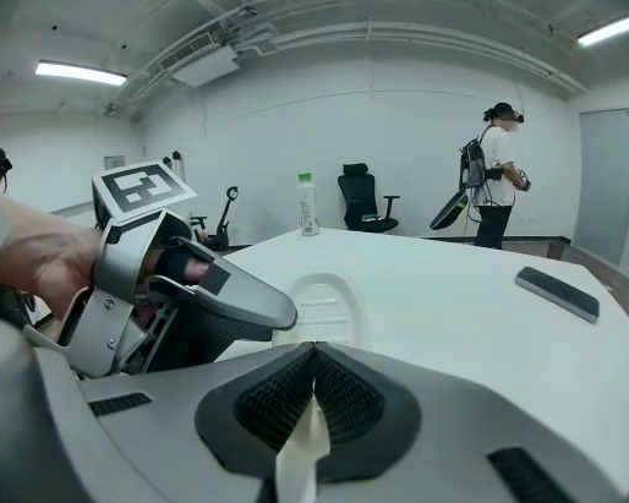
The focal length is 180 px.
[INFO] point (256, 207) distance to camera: 2.8 meters.
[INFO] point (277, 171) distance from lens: 2.5 meters.
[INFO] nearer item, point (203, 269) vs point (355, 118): Point (203, 269).
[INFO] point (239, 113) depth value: 2.3 meters.
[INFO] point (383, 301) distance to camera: 0.3 meters.
